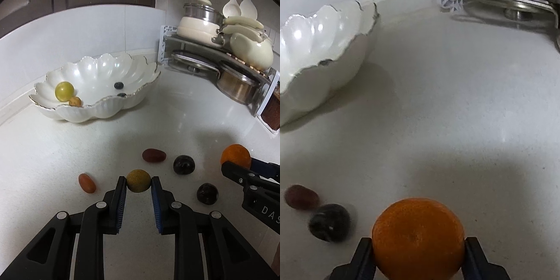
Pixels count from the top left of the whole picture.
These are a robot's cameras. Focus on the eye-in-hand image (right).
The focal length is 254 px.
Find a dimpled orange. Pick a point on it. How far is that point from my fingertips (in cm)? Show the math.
Where the fingertips would meet: pixel (420, 245), depth: about 12.9 cm
Dimpled orange: pixel (417, 244), depth: about 10.2 cm
Ahead = object depth - fingertip depth = 10.2 - 12.9 = -2.7 cm
Right of the fingertips: about -0.1 cm
Down from the fingertips: about -0.8 cm
Straight-line distance = sqrt(ahead^2 + right^2 + down^2) = sqrt((-2.7)^2 + (-0.1)^2 + (-0.8)^2) = 2.8 cm
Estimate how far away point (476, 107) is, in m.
0.229
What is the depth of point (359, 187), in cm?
19.2
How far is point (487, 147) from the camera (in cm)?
19.9
